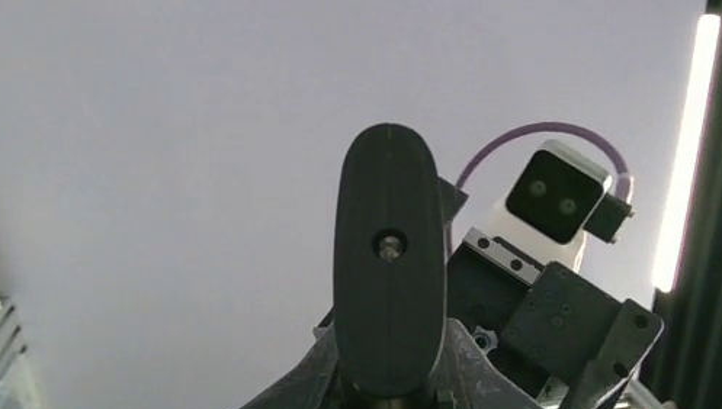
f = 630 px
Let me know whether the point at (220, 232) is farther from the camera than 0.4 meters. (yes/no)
yes
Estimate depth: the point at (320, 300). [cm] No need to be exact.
89 centimeters
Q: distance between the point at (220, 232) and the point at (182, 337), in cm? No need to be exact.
17 centimeters
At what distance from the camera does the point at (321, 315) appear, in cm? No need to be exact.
90 centimeters
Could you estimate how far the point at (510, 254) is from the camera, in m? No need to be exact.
0.32 meters
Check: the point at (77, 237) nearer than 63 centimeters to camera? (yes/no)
no
